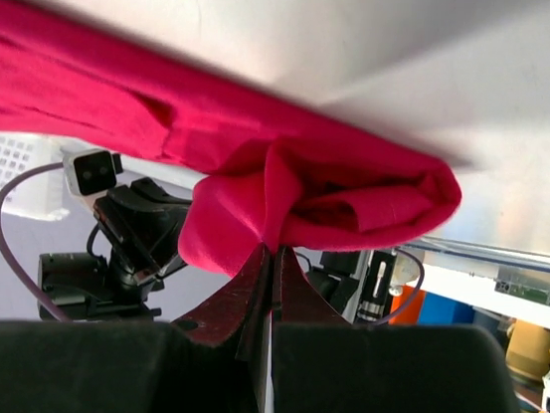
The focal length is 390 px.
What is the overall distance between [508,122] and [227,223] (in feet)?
0.390

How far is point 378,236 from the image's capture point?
147 mm

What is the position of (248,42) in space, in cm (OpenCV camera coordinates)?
(-0.7, -4.0, 9.4)

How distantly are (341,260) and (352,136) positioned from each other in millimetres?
516

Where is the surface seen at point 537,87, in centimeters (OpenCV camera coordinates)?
(5.3, -2.4, 7.5)

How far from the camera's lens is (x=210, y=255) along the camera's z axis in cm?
18.2

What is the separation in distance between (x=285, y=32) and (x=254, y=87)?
0.041m

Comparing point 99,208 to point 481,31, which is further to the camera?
point 99,208

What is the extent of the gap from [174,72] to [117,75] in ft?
0.059

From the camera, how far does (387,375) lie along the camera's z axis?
0.100 feet

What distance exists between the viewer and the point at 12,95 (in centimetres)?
19.0

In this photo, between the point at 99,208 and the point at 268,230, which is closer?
the point at 268,230

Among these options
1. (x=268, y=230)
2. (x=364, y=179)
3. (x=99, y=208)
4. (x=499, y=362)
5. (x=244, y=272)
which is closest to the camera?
(x=499, y=362)

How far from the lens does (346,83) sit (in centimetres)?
10.1

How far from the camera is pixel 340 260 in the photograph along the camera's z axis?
0.635 metres

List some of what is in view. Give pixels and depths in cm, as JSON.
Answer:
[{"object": "shirt", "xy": [311, 198], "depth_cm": 15.7}]

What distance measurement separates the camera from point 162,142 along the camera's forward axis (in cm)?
19.9

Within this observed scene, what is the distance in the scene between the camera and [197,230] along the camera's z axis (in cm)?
19.2
